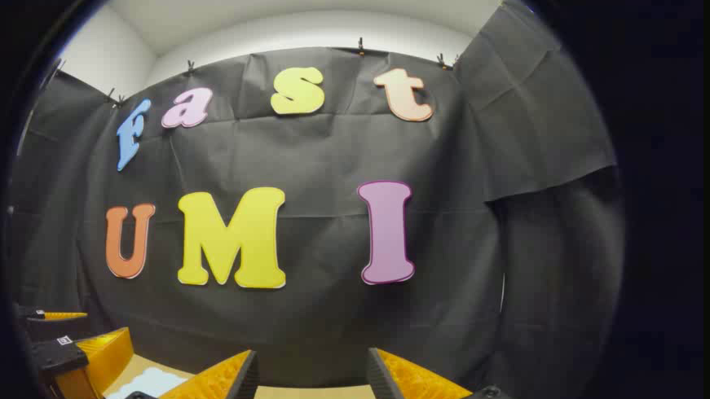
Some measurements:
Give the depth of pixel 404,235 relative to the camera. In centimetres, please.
roughly 78.2 centimetres
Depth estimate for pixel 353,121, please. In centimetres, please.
roughly 87.4 centimetres
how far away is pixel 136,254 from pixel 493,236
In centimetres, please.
roughly 125.6 centimetres
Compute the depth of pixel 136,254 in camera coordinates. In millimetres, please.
roughly 701 millimetres
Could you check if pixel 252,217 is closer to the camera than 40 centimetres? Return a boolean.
false
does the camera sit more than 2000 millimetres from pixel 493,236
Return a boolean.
false
